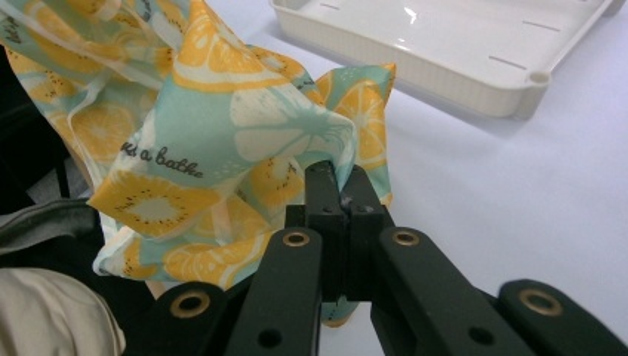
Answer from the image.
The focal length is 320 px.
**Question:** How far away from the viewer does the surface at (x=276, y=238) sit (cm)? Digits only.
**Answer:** 7

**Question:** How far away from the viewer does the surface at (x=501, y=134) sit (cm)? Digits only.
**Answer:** 26

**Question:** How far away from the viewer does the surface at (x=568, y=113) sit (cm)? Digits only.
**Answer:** 26

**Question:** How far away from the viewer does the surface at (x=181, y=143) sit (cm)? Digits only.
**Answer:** 9

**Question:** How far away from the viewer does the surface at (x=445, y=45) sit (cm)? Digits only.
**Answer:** 33

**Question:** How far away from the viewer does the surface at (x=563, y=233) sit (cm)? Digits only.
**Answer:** 21

